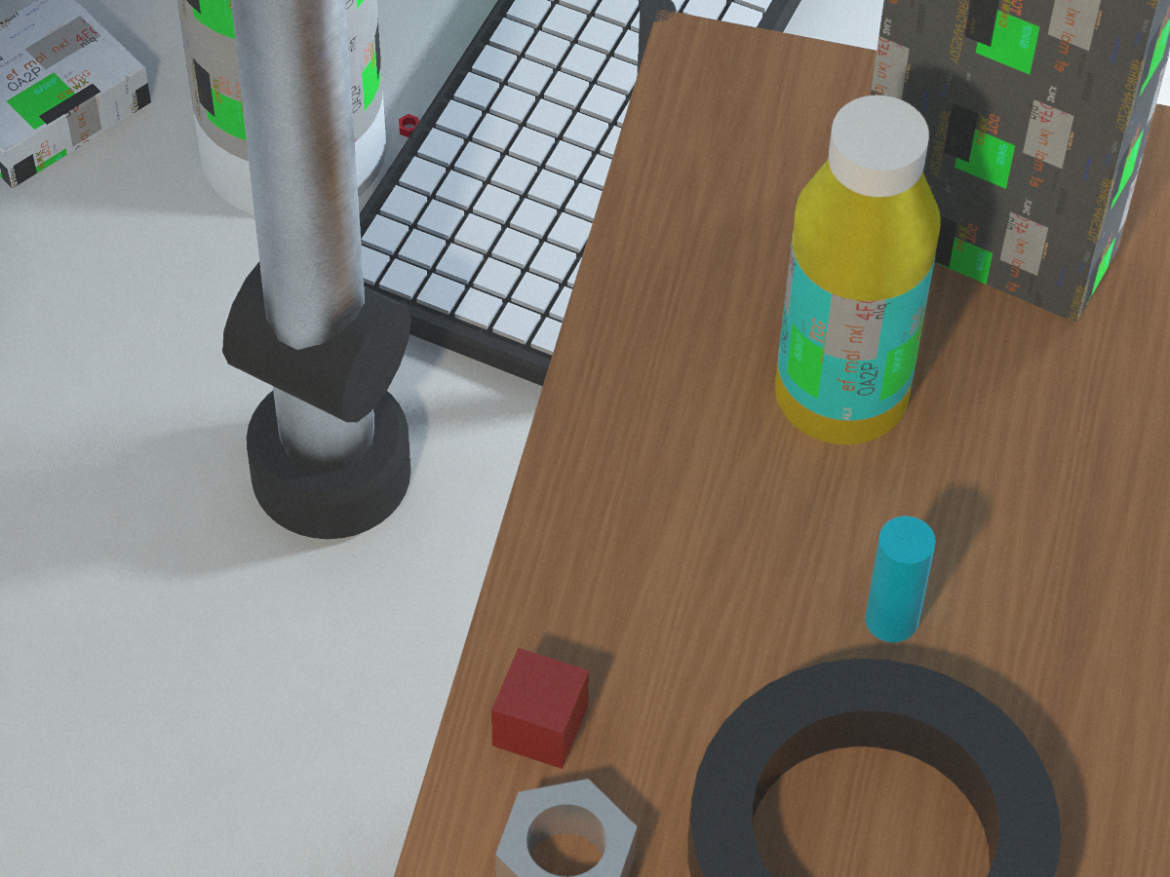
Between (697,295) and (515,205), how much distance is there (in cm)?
33.6

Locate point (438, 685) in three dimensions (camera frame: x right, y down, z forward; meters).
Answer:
(-0.062, 0.104, 1.268)

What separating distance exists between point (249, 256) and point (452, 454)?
145 mm

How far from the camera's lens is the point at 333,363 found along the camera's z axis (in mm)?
1208

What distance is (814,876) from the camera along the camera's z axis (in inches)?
37.16

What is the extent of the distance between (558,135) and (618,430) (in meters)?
0.405

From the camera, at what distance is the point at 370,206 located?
1.392 m

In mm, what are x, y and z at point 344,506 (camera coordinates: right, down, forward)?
(-102, 29, 1283)

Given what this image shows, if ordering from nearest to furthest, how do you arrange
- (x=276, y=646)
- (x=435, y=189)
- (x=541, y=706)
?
(x=541, y=706)
(x=276, y=646)
(x=435, y=189)

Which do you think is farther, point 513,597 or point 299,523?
point 299,523

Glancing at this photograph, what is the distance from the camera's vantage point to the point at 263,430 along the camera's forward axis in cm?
129.6

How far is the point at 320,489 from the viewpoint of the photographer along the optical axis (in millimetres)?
1280

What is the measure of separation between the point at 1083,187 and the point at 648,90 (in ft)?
0.618

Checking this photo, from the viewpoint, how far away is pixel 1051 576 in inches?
39.62

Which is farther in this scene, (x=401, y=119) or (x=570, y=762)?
(x=401, y=119)

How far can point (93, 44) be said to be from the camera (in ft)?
4.680

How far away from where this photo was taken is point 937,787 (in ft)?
3.155

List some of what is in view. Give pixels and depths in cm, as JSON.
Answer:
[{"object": "bottle", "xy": [859, 277], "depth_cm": 95.6}]
